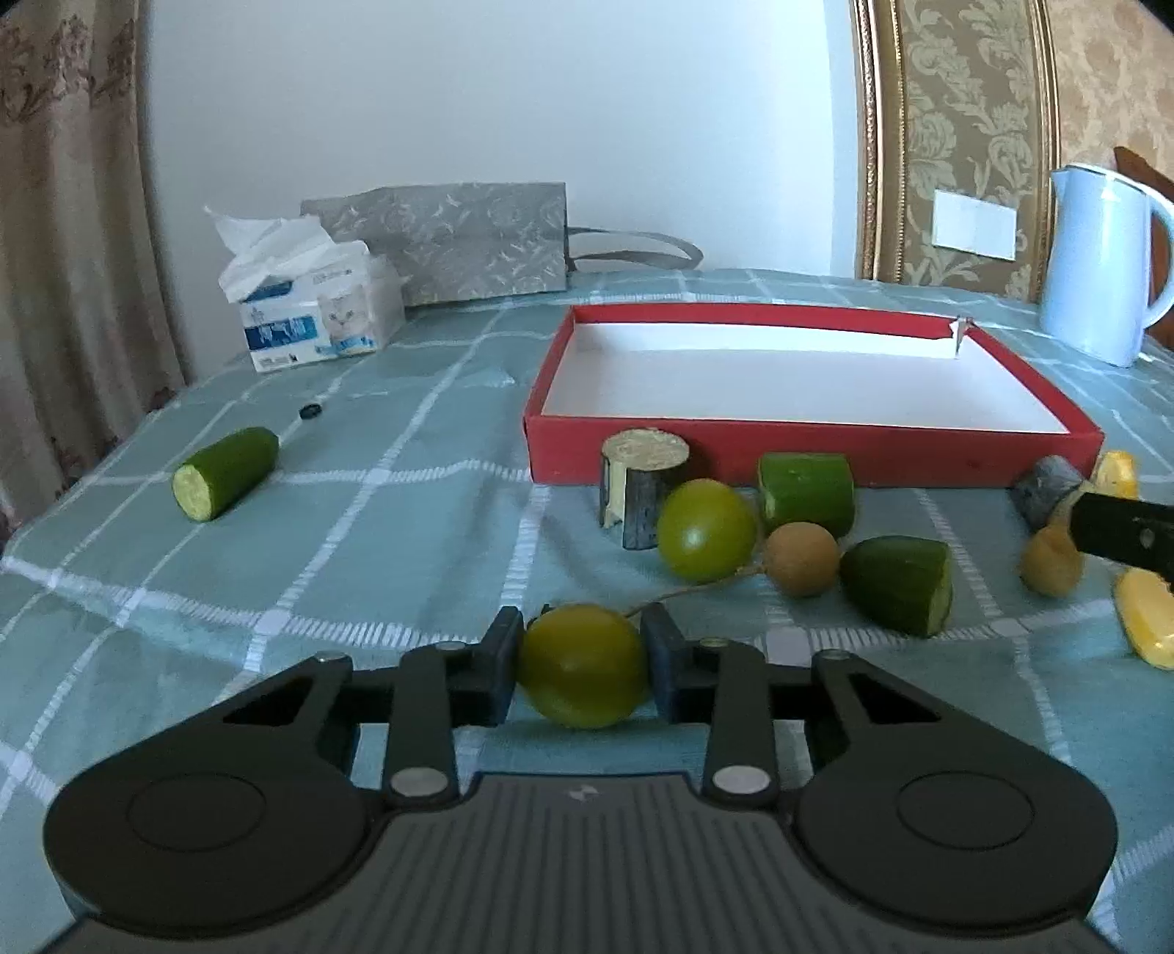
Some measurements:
Width-wise, the green fruit seen at 706,531 comes in at 3.5 centimeters.
The Euclidean distance from the grey patterned bag seen at 467,240 to the green fruit seen at 706,531 measures 45.9 centimeters.
Between the grey patterned bag seen at 467,240 and the green fruit seen at 706,531, the one more in the foreground is the green fruit.
